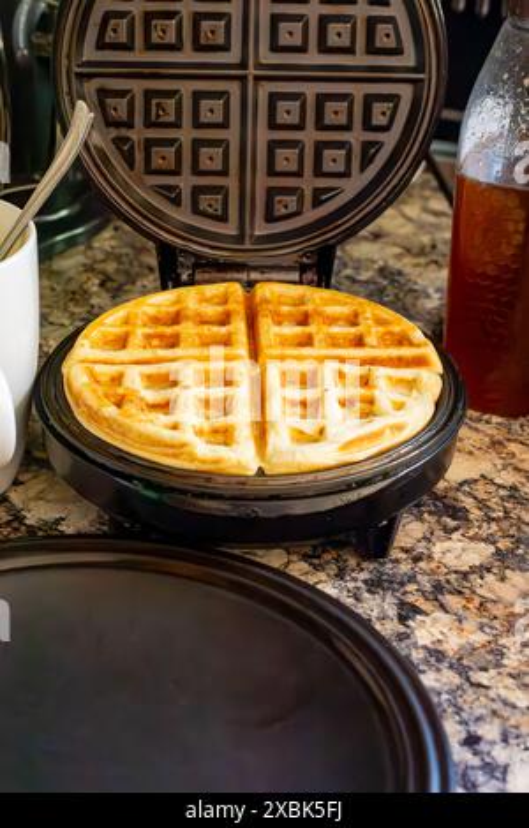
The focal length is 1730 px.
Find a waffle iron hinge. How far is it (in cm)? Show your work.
Pixel: (244, 273)
Endpoints: (159, 270), (332, 270)
Apparent size = 332 - 159 = 173 px
True size ≈ 9.5 cm
Depth = focal length * true size / apparent size = 1730 * 9.5 / 173 = 95.0 cm
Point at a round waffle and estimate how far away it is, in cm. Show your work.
Pixel: (254, 377)
Endpoints: (64, 377), (441, 381)
Apparent size = sqrt((441 - 64)^2 + (381 - 377)^2) = 377 px
True size ≈ 18.5 cm
Depth = focal length * true size / apparent size = 1730 * 18.5 / 377 = 84.9 cm
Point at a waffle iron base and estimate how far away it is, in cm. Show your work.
Pixel: (251, 497)
Endpoints: (53, 465), (427, 490)
Apparent size = sqrt((427 - 53)^2 + (490 - 465)^2) = 375 px
True size ≈ 16.9 cm
Depth = focal length * true size / apparent size = 1730 * 16.9 / 375 = 78.0 cm
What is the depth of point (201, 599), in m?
0.775
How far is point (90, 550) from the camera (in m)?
0.795
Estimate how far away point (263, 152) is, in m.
0.935
